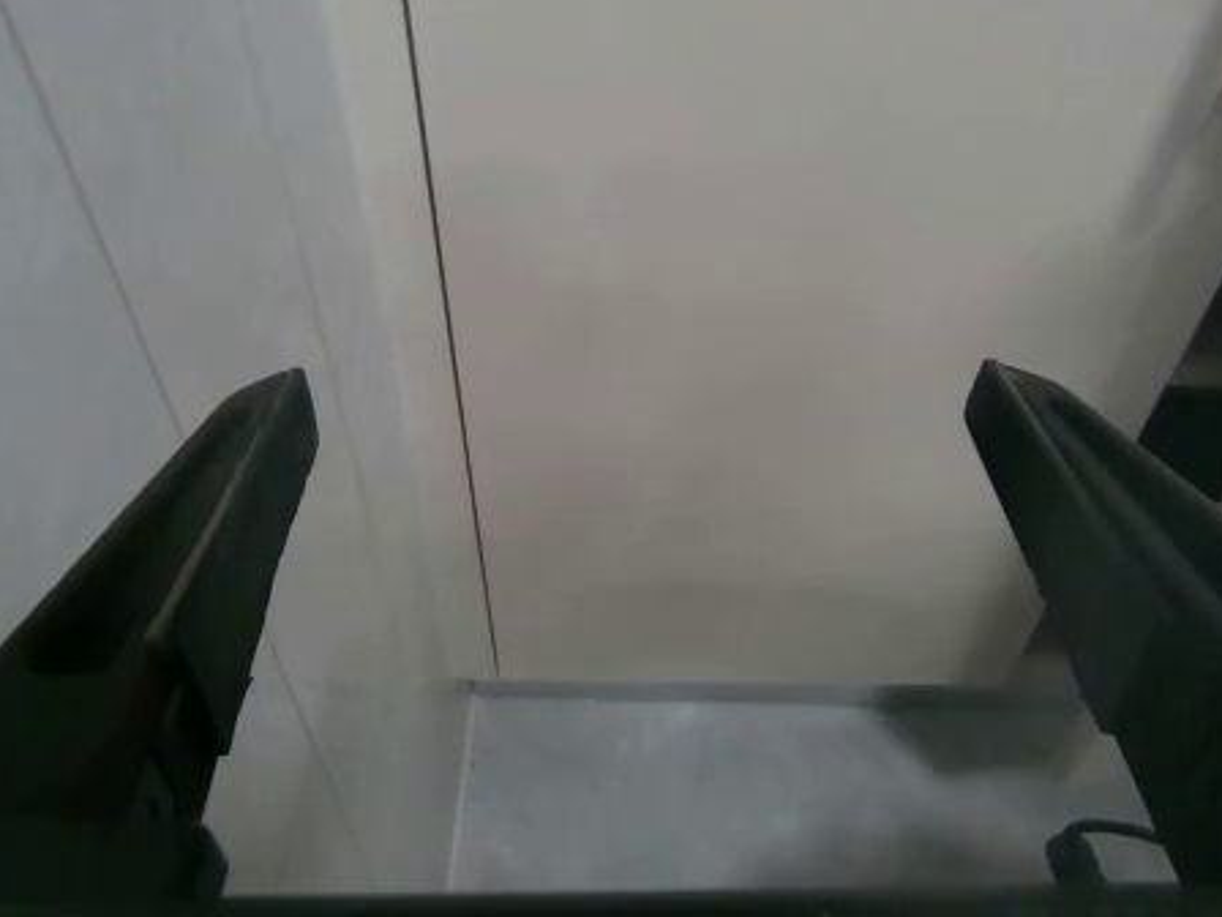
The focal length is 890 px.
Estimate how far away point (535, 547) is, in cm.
58.9
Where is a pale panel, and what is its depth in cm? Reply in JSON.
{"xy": [803, 290], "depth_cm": 44.7}
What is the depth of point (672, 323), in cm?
46.2
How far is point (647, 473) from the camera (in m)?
0.54
